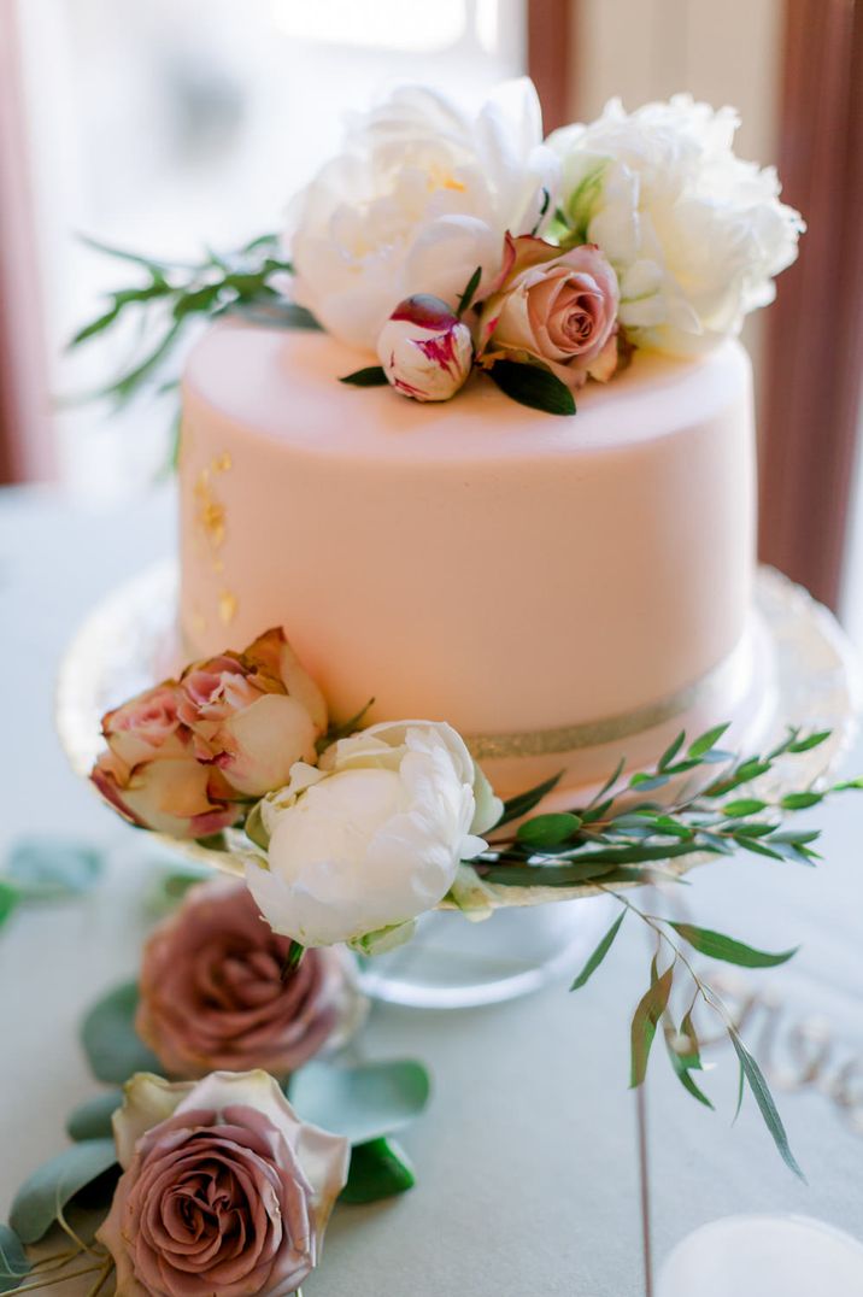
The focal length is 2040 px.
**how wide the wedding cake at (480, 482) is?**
Approximately 202 millimetres.

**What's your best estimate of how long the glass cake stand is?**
About 297 millimetres, I think.

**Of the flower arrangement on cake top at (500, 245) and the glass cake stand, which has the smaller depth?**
The nearer one is the flower arrangement on cake top.

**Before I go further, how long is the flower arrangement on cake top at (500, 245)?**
About 245 millimetres.

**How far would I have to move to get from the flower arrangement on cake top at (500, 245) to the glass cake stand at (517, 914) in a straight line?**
Just about 279 millimetres.

